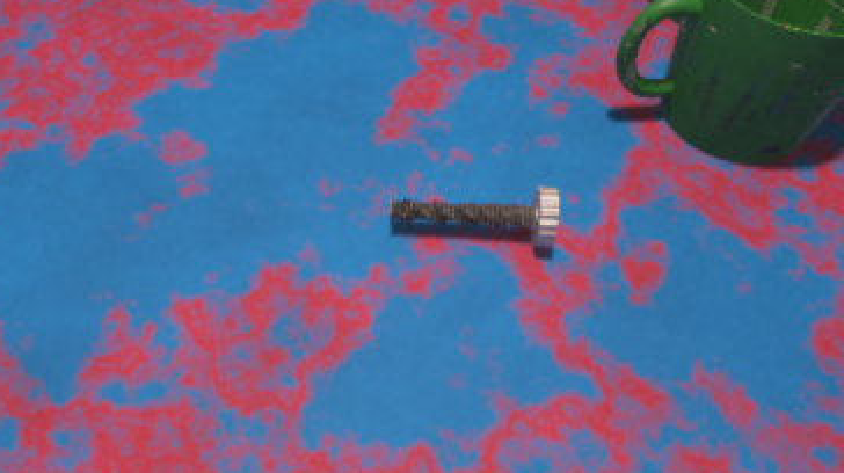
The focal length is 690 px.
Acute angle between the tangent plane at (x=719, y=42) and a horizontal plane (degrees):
87
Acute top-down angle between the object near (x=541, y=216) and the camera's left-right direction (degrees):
2
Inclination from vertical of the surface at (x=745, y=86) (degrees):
4
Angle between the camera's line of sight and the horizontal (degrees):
53
